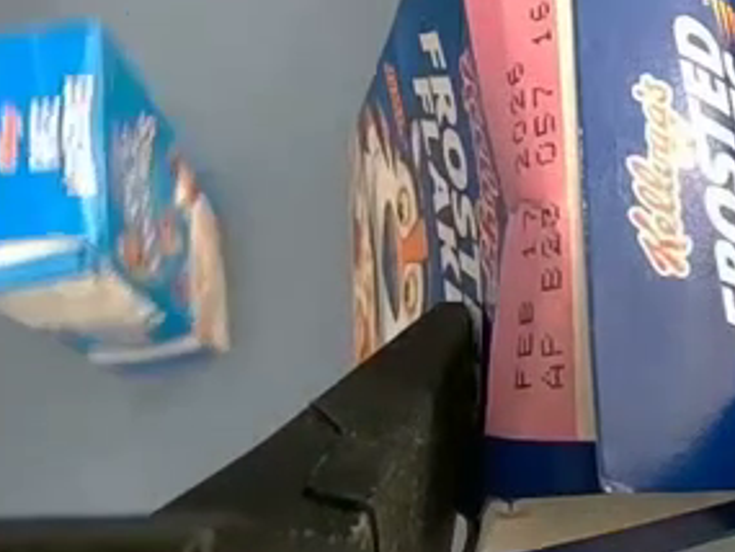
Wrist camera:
**Question:** i need the depth for the spot at <305, 156>
Report lengths in centimeters.
**Answer:** Close to 37.7 cm.

**Question:** Are the camera and the spot at <104, 341> separated by more than 70 cm? Return a boolean.
**Answer:** False

**Question:** How far do you reckon the spot at <305, 156> is from the spot at <197, 455> in centimeters?
**Answer:** It's about 12.9 cm.

**Question:** quick check: the spot at <542, 398> or the spot at <197, 455> closer to cam?
**Answer:** Should be the spot at <542, 398>.

**Question:** Estimate depth: the spot at <532, 63>. Report lengths in centimeters.
**Answer:** It's 8.2 cm away.

**Question:** Find the real distance, not the image one, between the spot at <542, 398> and the spot at <364, 493>. Report lengths in centimeters.
**Answer:** I'd say 2.2 cm.

